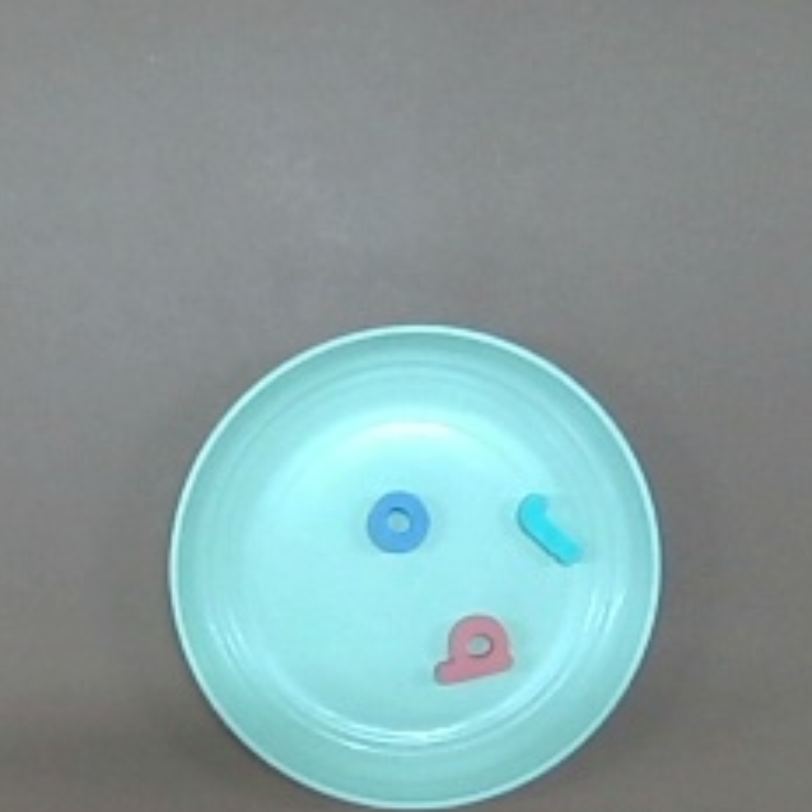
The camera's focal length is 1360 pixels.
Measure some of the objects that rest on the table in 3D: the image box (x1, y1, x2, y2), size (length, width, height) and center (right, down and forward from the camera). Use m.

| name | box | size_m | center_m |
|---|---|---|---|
| mint green plate | [172, 326, 662, 808] | [0.193, 0.192, 0.023] | [0.002, 0.067, 0.563] |

